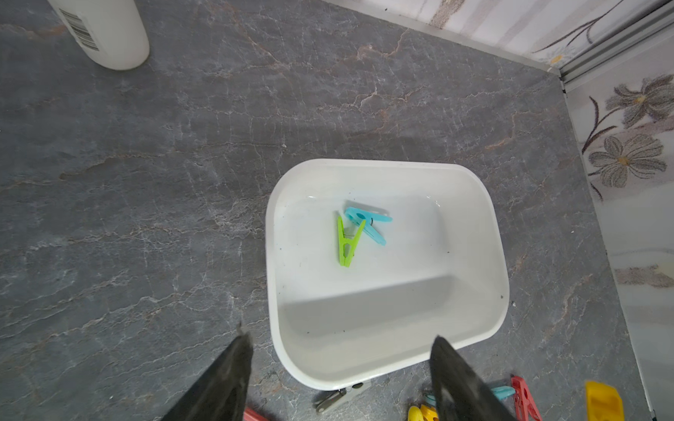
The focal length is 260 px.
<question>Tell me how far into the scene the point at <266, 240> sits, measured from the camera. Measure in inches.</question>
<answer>From the lens, the point at <266, 240> is about 7.3 in away.</answer>
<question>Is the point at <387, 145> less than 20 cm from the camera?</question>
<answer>No</answer>
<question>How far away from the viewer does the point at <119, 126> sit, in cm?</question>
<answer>The distance from the camera to the point at <119, 126> is 21.7 cm.</answer>
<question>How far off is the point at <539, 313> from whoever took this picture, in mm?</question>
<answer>The point at <539, 313> is at a depth of 375 mm.</answer>
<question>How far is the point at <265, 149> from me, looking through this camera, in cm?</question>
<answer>Looking through the camera, the point at <265, 149> is about 26.2 cm away.</answer>
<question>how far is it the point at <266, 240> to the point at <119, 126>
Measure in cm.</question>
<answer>The real-world distance between the point at <266, 240> and the point at <119, 126> is approximately 16.4 cm.</answer>
